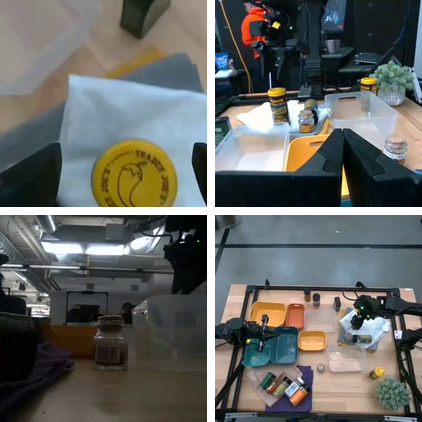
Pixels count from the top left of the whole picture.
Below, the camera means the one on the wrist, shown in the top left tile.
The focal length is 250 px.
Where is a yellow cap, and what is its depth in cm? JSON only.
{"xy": [135, 182], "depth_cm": 12.9}
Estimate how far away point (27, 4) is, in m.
0.277
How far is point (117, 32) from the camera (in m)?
0.272
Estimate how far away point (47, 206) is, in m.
0.086
